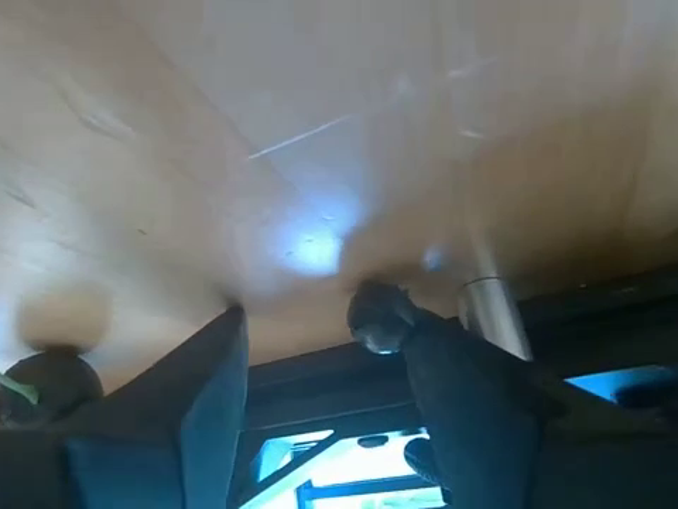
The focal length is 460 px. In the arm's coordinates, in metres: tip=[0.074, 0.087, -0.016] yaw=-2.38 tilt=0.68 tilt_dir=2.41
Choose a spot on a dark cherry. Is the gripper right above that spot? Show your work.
Dark cherry: at (47, 382)
Spot straight below the gripper: (336, 309)
Offset right in the picture: about -0.073 m
Offset up in the picture: about -0.010 m
Picture right, in the arm's axes = (cos(yaw), sin(yaw)) = (cos(-2.38), sin(-2.38)) = (-0.724, -0.690)
Picture up, in the arm's axes = (-sin(yaw), cos(yaw)) = (0.690, -0.724)
Move = offset right * picture right + offset up * picture up = -0.073 * (-0.724, -0.690) + (-0.010) * (0.690, -0.724) = (0.046, 0.058) m
Target = tip + move = (0.074, 0.087) + (0.046, 0.058) = (0.120, 0.145) m
Distance to move = sqrt(0.046^2 + 0.058^2) = 0.074 m
Lined up (within 0.02 m)? 0.074 >= 0.02, so no
